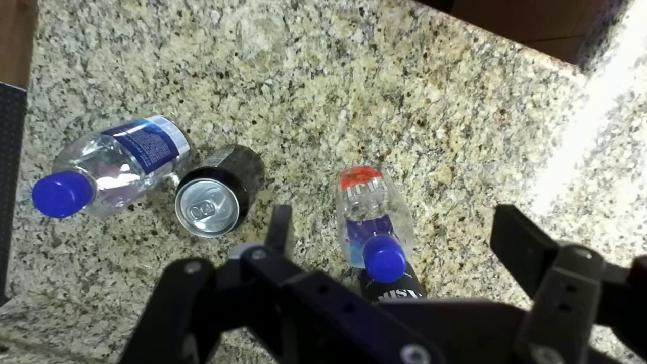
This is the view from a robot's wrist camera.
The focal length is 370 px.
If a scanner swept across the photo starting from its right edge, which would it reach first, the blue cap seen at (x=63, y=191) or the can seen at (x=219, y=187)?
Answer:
The can.
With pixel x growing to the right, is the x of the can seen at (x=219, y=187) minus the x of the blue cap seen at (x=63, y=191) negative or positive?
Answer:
Positive.
